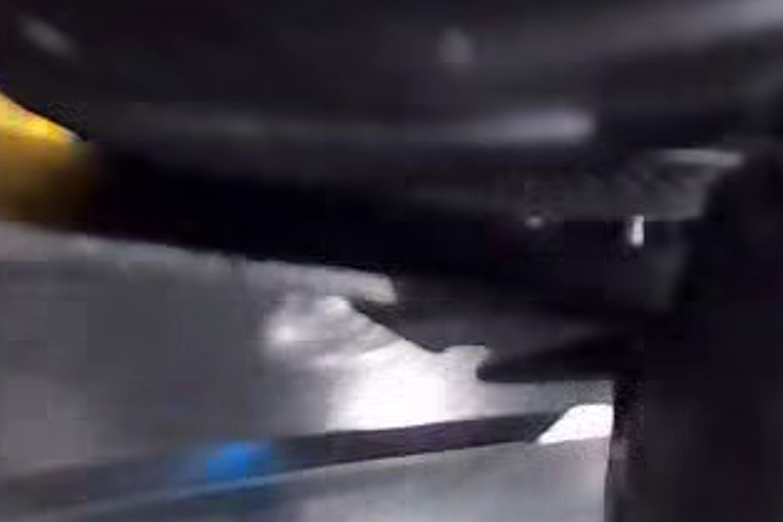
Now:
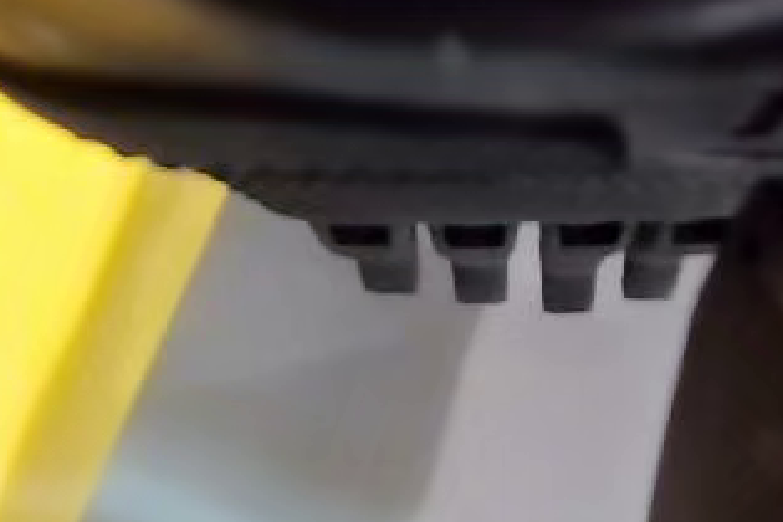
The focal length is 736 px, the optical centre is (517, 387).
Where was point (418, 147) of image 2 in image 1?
on the gripper
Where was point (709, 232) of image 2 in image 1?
on the gripper
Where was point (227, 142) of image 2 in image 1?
on the gripper
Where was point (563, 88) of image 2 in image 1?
on the gripper
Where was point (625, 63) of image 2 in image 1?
on the gripper
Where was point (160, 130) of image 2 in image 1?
on the gripper
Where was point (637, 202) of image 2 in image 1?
on the gripper
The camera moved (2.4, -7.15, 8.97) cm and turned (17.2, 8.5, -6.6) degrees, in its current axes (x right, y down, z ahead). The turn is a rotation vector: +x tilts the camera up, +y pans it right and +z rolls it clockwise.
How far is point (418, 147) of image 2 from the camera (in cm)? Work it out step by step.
Match in image 1: it moves with the camera, so can't triangulate
Depth ≈ 5.7 cm
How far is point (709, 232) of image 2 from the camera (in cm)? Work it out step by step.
Match in image 1: it moves with the camera, so can't triangulate
Depth ≈ 9.0 cm
